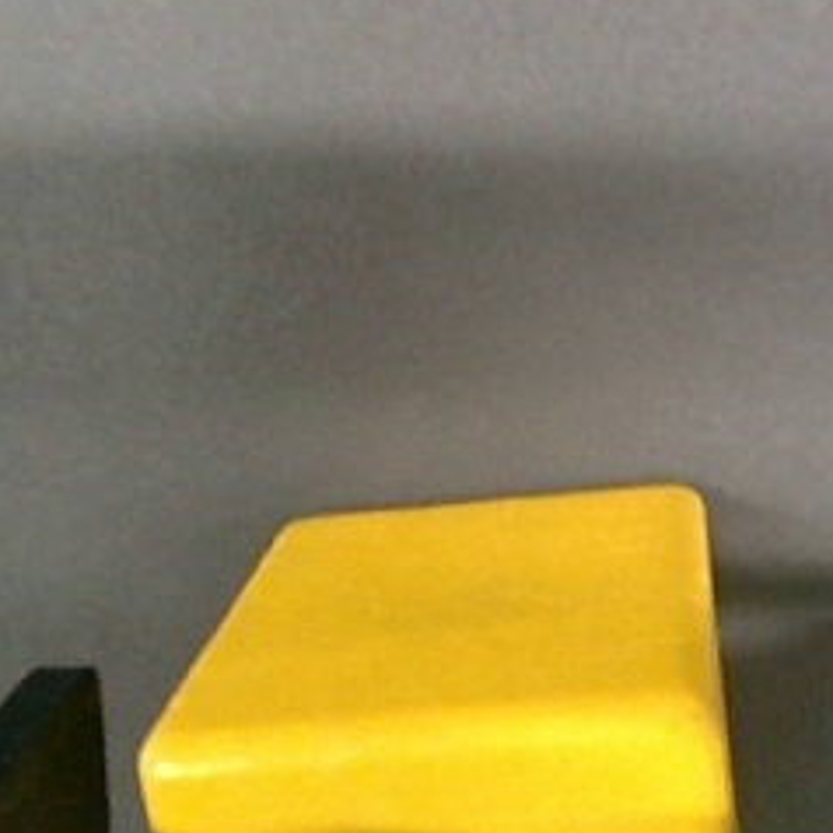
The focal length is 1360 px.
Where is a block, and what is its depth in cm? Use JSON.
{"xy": [439, 764], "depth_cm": 10.9}
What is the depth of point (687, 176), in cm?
15.2
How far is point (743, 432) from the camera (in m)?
0.157
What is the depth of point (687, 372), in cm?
15.6
